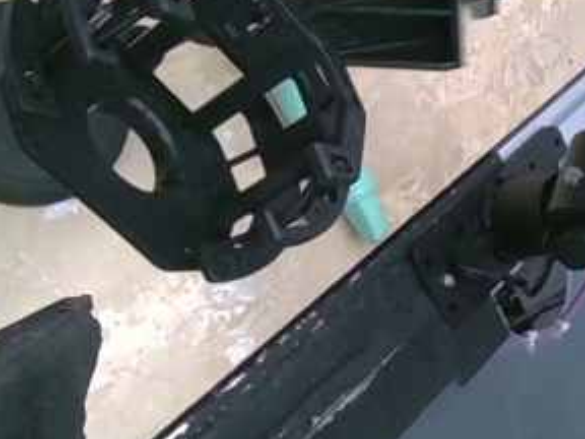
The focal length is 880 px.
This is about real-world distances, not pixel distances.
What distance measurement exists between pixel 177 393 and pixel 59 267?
0.336ft

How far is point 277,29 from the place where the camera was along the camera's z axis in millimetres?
241

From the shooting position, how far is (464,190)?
66.5 centimetres

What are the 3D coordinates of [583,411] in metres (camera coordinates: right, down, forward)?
(0.248, 0.163, 0.724)

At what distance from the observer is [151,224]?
9.65 inches

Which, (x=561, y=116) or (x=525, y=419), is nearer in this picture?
(x=525, y=419)

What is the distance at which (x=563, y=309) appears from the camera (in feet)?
2.321

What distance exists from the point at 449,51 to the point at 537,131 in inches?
17.05

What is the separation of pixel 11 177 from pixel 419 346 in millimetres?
303

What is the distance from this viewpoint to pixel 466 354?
2.136 ft

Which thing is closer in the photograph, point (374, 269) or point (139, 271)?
point (139, 271)

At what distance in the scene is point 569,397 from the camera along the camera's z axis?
0.714 meters

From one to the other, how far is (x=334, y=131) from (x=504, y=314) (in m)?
0.468

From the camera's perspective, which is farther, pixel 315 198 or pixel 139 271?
pixel 139 271

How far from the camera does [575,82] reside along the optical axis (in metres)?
0.762

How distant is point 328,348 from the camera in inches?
23.18

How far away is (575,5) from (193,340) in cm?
47.8

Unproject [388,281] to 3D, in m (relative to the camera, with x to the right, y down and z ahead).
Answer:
(0.070, 0.044, 0.620)

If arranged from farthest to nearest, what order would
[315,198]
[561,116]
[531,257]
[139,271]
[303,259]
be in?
[561,116] → [531,257] → [303,259] → [139,271] → [315,198]

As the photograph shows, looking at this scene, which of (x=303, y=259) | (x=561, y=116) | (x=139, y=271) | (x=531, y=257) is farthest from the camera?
(x=561, y=116)

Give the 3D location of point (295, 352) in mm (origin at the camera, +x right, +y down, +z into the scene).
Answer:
(4, 85, 574)

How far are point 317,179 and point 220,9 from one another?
53 millimetres

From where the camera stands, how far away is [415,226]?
639mm
